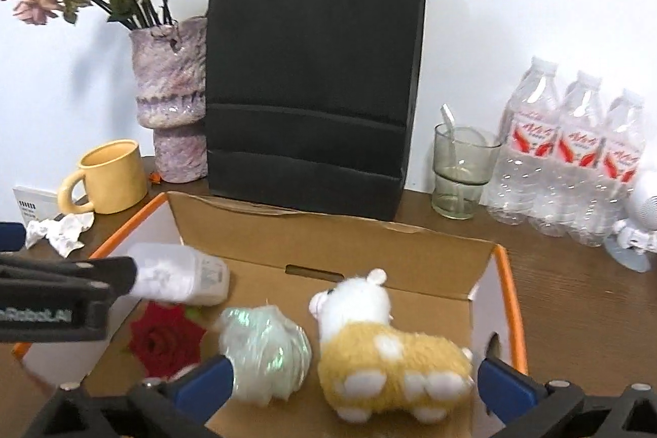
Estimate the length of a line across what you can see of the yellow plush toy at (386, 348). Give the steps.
Real span: about 8.8 cm
Edge pixels: (320, 357), (447, 340)
Span in the image = sqrt((447 - 320)^2 + (357 - 340)^2) = 128 px
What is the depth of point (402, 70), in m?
0.342
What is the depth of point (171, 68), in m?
0.396
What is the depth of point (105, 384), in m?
0.252
